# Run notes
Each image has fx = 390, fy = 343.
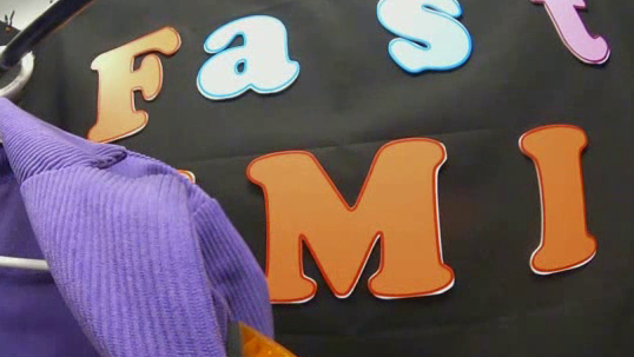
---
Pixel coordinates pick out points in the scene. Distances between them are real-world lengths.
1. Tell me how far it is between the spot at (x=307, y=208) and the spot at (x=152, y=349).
64 centimetres
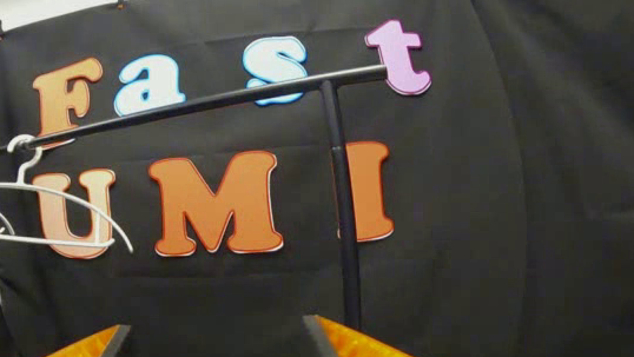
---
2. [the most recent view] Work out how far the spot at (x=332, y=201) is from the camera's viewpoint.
109 centimetres
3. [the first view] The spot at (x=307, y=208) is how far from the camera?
73 centimetres
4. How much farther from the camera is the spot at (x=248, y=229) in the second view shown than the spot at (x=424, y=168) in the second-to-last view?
36 centimetres
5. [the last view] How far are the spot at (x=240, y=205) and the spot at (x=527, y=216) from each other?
91 centimetres
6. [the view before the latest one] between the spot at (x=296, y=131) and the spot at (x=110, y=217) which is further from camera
the spot at (x=296, y=131)
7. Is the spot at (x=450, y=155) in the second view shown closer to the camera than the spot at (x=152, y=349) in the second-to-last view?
no
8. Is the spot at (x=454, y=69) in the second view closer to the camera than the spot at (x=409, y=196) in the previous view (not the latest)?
no
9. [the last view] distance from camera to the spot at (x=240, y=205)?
108 centimetres
